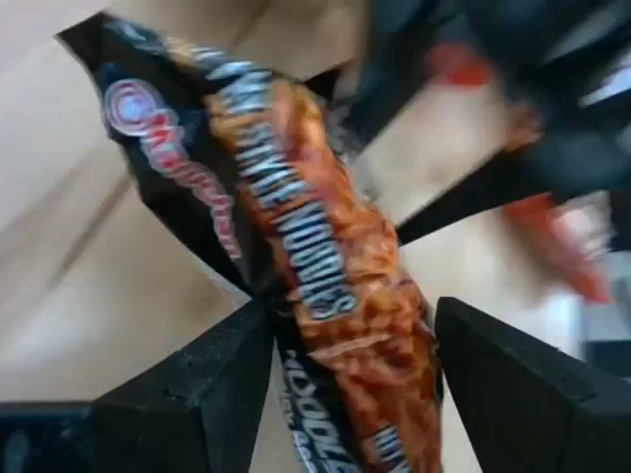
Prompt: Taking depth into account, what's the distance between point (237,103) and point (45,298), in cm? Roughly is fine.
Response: 8

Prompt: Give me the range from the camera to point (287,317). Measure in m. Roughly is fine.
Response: 0.09

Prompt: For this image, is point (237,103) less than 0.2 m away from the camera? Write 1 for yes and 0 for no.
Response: 1

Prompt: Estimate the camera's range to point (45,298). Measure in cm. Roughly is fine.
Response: 11

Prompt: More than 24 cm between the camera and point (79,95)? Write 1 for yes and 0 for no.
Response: 0

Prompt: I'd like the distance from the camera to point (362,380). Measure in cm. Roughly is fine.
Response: 9

